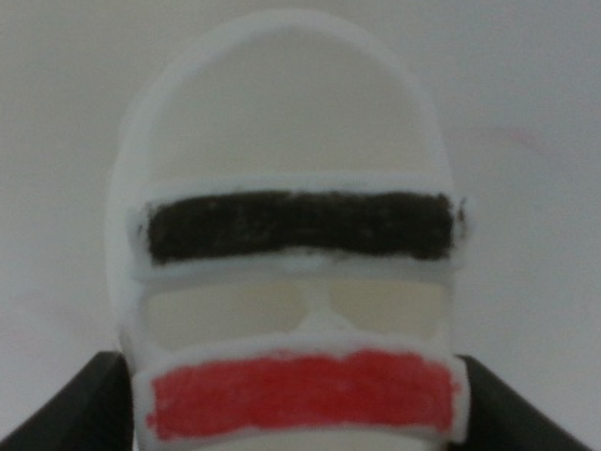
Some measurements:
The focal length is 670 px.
### Give the range difference of pixel (x=440, y=113) relative to the shoe at pixel (x=288, y=256). [cm]
Approx. 5.4 cm.

